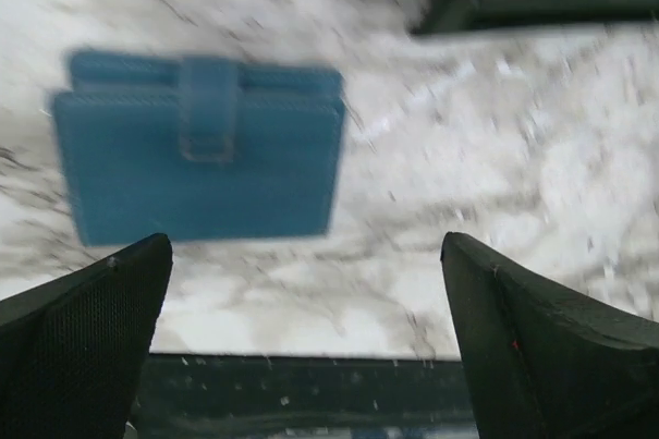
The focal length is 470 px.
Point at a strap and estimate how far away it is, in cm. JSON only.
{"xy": [210, 90], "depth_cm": 16.4}
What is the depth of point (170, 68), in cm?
17.6
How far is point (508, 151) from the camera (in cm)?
23.8
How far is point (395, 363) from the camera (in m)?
0.286
